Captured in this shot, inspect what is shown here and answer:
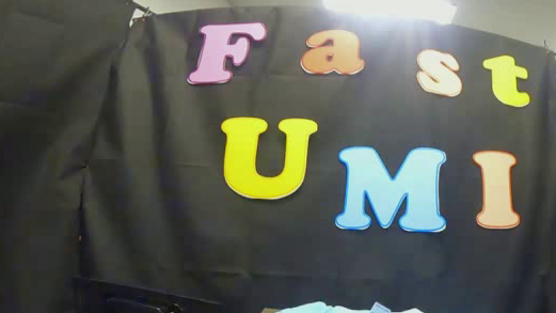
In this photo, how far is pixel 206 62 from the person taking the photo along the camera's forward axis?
128.7 centimetres

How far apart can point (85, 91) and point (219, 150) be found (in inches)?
22.74

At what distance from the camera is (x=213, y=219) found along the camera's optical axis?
1135 millimetres

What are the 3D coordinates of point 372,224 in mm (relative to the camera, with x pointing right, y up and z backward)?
(300, -244, -1056)

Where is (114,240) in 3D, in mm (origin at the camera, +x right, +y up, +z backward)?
(-562, -282, -1062)

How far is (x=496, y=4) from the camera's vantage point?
2172 millimetres

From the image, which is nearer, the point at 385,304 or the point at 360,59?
the point at 385,304

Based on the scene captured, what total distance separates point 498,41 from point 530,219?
0.876 meters

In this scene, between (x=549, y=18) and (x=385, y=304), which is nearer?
(x=385, y=304)

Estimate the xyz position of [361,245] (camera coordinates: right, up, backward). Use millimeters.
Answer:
(261, -317, -1045)

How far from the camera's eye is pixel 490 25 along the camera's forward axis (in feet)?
8.012

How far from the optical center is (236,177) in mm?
1178

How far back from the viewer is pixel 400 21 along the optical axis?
4.139 feet

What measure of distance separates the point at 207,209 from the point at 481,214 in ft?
3.004

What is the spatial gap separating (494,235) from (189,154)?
42.61 inches

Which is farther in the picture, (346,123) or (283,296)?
(346,123)

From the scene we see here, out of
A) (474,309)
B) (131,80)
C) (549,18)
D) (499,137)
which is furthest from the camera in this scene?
(549,18)

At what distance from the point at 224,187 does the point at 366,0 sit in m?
2.274

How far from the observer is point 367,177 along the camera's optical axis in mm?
1104

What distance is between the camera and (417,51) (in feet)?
3.958

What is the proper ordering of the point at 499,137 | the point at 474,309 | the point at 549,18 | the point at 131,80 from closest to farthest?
the point at 474,309 < the point at 499,137 < the point at 131,80 < the point at 549,18

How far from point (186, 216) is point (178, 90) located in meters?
0.525

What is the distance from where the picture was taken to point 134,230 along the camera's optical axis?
1.091 m
